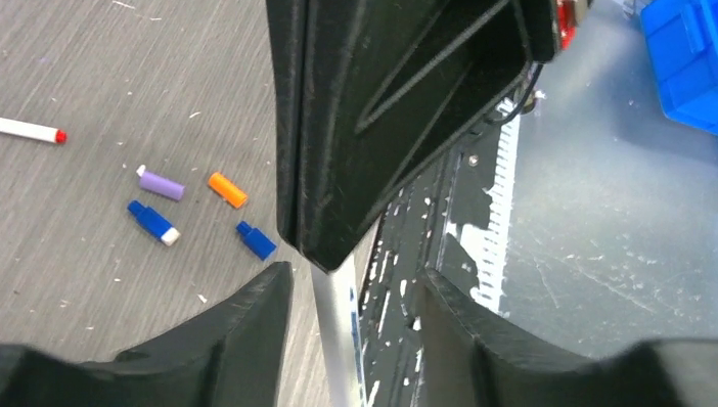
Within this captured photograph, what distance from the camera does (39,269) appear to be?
0.28 meters

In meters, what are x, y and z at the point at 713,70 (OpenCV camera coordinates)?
(0.435, -0.164, 0.546)

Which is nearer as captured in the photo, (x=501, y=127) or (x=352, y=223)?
(x=352, y=223)

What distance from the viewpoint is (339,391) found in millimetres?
140

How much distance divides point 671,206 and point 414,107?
0.57 m

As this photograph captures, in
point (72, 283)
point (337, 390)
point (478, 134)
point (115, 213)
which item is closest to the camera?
point (337, 390)

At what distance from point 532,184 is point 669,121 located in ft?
0.96

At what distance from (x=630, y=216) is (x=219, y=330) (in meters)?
0.54

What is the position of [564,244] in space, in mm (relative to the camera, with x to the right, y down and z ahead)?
(213, 43, 455)

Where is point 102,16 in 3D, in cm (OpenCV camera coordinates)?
(-20.9, -15.2, 36.3)

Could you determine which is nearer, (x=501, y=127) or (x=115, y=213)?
(x=115, y=213)

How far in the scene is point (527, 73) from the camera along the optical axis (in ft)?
0.41

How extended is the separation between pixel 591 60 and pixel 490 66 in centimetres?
55.5

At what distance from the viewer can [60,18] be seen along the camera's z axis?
35.0 centimetres

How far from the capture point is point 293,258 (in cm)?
34.9

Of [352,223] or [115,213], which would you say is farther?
[115,213]

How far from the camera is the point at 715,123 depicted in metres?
0.60

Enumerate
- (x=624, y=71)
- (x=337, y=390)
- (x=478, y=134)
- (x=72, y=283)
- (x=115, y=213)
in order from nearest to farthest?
(x=337, y=390) < (x=72, y=283) < (x=115, y=213) < (x=478, y=134) < (x=624, y=71)

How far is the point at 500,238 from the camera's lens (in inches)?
16.86

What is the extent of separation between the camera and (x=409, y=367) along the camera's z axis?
35.0cm

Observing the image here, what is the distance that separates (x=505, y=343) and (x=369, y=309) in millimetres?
285

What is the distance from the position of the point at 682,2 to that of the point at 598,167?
28.1cm

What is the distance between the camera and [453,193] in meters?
0.43
